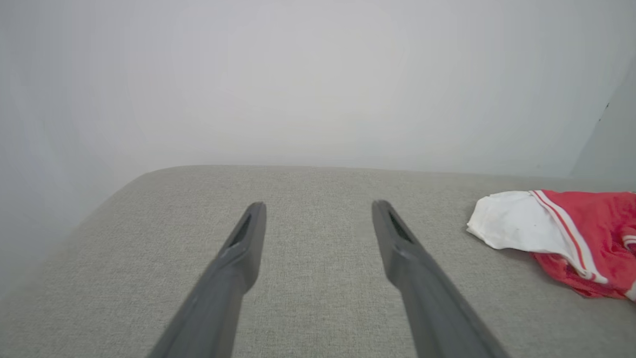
is the garment @ 581,236 nearer to camera compared to the spot at pixel 84,186
Write 1 for yes and 0 for no.

1

is the spot at pixel 362,346 nearer to camera compared to the spot at pixel 584,153
Write 1 for yes and 0 for no.

1

is the spot at pixel 113,160 nearer to camera compared to the spot at pixel 341,31
Write 1 for yes and 0 for no.

0

is the spot at pixel 208,332 nearer to camera compared to the spot at pixel 73,124
Write 1 for yes and 0 for no.

1

